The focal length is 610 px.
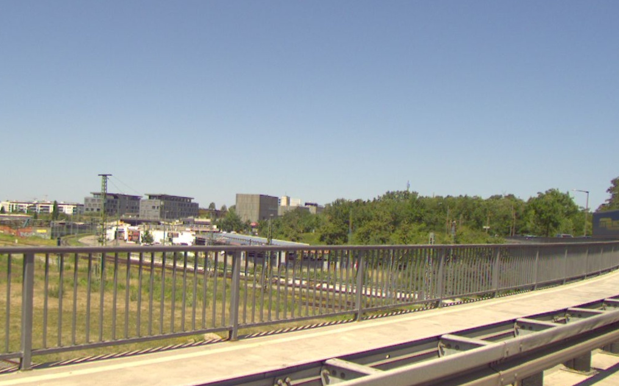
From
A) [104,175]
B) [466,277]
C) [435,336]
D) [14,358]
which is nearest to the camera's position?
[435,336]

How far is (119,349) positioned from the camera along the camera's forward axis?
3956cm

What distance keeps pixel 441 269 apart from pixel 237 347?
35198 mm

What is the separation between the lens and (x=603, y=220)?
72.5 meters

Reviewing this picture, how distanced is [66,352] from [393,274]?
34.9 m

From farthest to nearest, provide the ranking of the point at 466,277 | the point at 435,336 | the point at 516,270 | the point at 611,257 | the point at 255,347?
1. the point at 255,347
2. the point at 611,257
3. the point at 516,270
4. the point at 466,277
5. the point at 435,336

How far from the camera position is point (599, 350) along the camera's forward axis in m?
7.38

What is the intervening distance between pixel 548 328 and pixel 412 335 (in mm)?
2298

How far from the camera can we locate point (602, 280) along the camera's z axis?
17.1 meters

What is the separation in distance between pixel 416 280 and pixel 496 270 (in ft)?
10.4

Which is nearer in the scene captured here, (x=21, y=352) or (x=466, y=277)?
(x=466, y=277)

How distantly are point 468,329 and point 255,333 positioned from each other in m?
42.7

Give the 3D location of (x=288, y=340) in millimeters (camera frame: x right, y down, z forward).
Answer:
(-1690, 11199, 47444)

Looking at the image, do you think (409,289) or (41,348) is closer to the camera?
(409,289)

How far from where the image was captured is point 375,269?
854 centimetres

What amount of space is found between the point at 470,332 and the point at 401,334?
1.08 m

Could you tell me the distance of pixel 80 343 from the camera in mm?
40791

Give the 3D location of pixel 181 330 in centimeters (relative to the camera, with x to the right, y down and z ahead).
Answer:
(-1052, 1093, 4830)

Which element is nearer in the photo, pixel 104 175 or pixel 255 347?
pixel 255 347

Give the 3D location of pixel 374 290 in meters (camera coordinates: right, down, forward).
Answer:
(0.88, 1.31, 8.62)

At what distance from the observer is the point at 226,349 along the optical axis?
4273cm

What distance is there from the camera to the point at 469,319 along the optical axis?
8929 mm

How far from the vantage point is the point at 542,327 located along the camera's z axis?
5.42 meters
